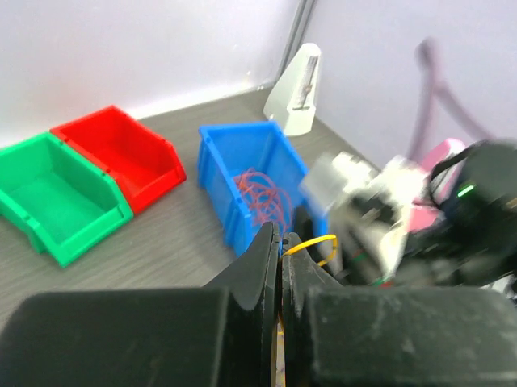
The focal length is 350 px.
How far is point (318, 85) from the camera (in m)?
0.959
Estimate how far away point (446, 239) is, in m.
0.246
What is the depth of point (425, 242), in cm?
25.2
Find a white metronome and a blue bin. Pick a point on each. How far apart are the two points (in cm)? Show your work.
White metronome: at (291, 106), depth ≈ 80.3 cm
Blue bin: at (241, 147), depth ≈ 66.1 cm
Difference across the image ≈ 14.8 cm
Depth difference = 80.3 - 66.1 = 14.2 cm
Distance = √(difference across the image² + depth difference²) = √(14.8² + 14.2²) = 20.5 cm
